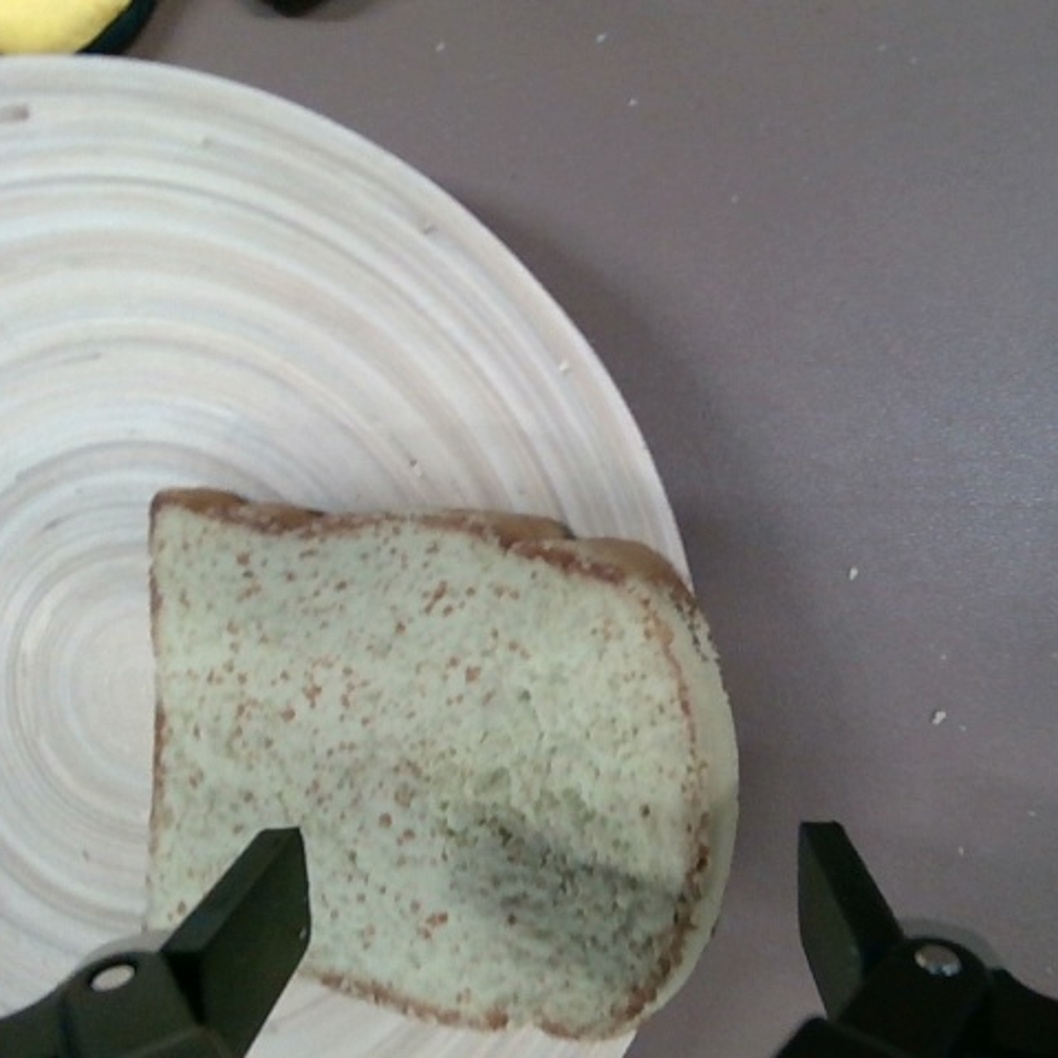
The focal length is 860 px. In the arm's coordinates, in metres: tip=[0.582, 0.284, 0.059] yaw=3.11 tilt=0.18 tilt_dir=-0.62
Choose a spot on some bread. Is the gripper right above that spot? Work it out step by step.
Bread: at (428, 726)
Where the gripper would land: (560, 828)
Offset right in the picture ≈ -0.031 m
Offset up in the picture ≈ 0.018 m
Picture right, in the arm's axes = (cos(yaw), sin(yaw)) = (cos(3.11), sin(3.11)) = (-1.000, 0.032)
Picture up, in the arm's axes = (-sin(yaw), cos(yaw)) = (-0.032, -1.000)
Move = offset right × picture right + offset up × picture up = -0.031 × (-1.000, 0.032) + 0.018 × (-0.032, -1.000) = (0.030, -0.019) m
New position = tip + move = (0.582, 0.284) + (0.030, -0.019) = (0.612, 0.265) m
Distance to move = √(0.030² + (-0.019)²) = 0.036 m
Lined up (within 0.02 m)? 0.036 ≥ 0.02, so no
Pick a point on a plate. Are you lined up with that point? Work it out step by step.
Plate: at (162, 307)
Where the gripper would land: (560, 828)
Offset right in the picture ≈ -0.108 m
Offset up in the picture ≈ 0.118 m
Picture right, in the arm's axes = (cos(yaw), sin(yaw)) = (cos(3.11), sin(3.11)) = (-1.000, 0.032)
Picture up, in the arm's axes = (-sin(yaw), cos(yaw)) = (-0.032, -1.000)
Move = offset right × picture right + offset up × picture up = -0.108 × (-1.000, 0.032) + 0.118 × (-0.032, -1.000) = (0.104, -0.121) m
New position = tip + move = (0.582, 0.284) + (0.104, -0.121) = (0.686, 0.163) m
Distance to move = √(0.104² + (-0.121)²) = 0.160 m
Lined up (within 0.02 m)? 0.160 ≥ 0.02, so no
